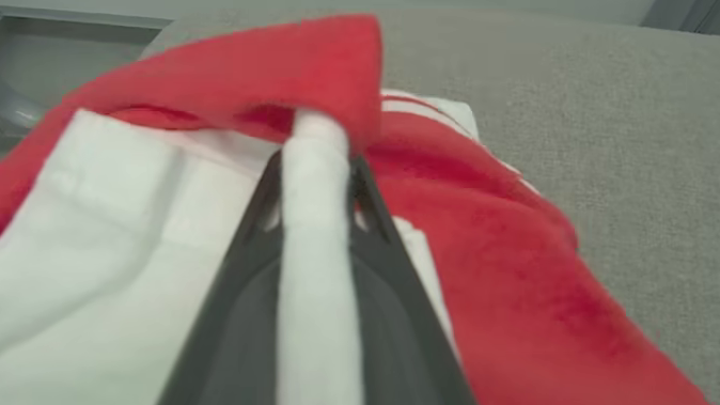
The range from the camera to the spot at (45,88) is 0.741 meters.
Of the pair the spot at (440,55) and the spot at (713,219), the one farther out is the spot at (440,55).
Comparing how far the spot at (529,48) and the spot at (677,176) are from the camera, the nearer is the spot at (677,176).
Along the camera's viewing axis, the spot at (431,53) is 0.312 meters out.
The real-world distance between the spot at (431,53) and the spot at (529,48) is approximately 0.060 meters.
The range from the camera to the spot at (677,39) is 0.334 meters.
